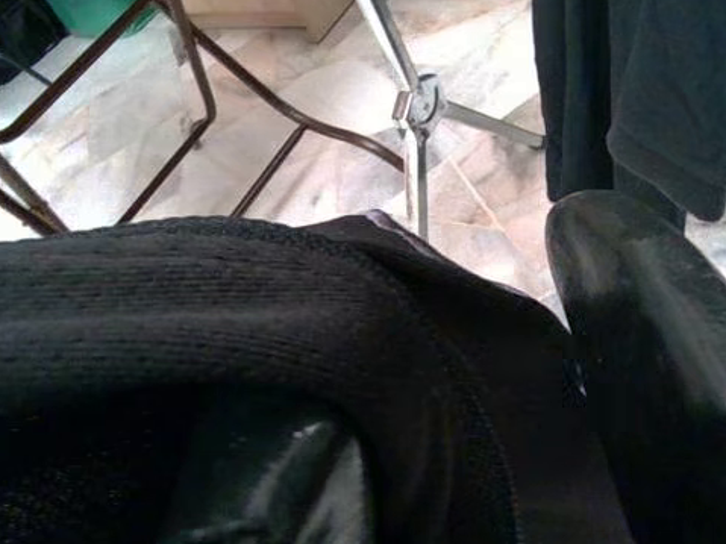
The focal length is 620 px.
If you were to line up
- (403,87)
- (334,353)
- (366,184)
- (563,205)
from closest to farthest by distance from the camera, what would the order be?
(334,353)
(563,205)
(403,87)
(366,184)

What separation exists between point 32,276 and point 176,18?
1060mm

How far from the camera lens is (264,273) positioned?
0.063 metres

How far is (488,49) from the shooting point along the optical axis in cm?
122.5

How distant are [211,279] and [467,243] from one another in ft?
3.090

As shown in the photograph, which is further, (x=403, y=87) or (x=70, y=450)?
(x=403, y=87)

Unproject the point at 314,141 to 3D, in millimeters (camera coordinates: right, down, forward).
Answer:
(-106, -283, 1305)

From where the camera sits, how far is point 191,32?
3.394 feet

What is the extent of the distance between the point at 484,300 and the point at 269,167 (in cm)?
102.7

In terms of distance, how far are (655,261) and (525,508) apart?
4.5cm

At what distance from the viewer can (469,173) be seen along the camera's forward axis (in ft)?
3.485

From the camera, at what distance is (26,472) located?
73 millimetres

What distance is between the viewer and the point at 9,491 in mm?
74

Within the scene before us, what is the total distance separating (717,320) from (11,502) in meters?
0.082

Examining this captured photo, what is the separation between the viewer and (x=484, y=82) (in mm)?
1176

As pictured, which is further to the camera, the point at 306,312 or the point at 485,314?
the point at 485,314

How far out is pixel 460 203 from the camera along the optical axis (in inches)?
40.64

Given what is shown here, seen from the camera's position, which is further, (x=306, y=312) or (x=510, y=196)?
(x=510, y=196)

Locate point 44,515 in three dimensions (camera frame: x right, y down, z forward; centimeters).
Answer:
(-3.9, 3.0, 7.7)

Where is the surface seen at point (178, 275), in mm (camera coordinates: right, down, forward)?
(-18, 0, 61)

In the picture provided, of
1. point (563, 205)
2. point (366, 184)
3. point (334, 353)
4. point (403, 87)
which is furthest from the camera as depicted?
point (366, 184)

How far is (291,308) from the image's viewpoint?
0.200ft
